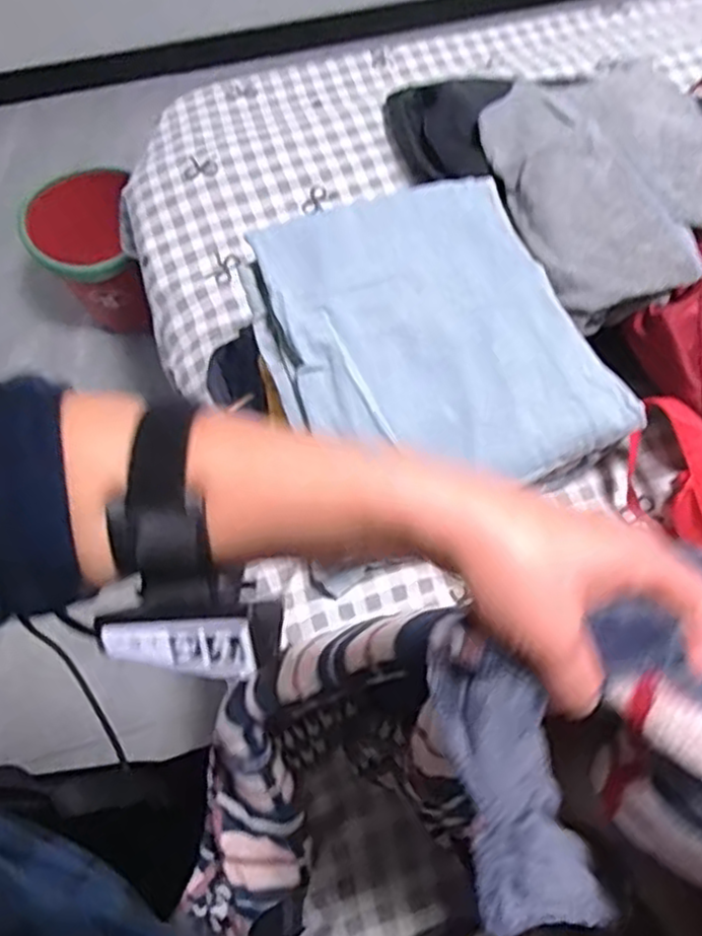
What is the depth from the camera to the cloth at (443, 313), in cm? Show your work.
Opposite edges: (282, 406), (643, 406)
True size across the view ≈ 32.5 cm
Size in the image = 643 − 282 = 361 px
Focal length ≈ 720 px
Distance from the camera = focal length × true size ÷ size in the image = 720 × 32.5 ÷ 361 = 64.8 cm
